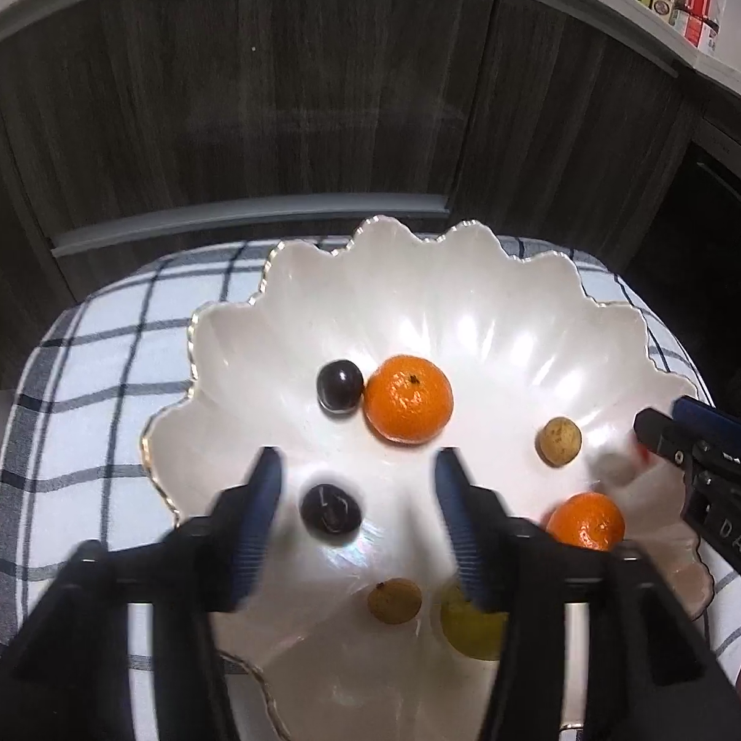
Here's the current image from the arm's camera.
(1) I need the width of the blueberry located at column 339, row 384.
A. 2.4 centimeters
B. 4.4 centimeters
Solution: A
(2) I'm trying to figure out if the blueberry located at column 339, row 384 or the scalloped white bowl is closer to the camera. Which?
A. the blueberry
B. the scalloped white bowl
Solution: A
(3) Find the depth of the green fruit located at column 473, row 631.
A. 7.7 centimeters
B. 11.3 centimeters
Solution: B
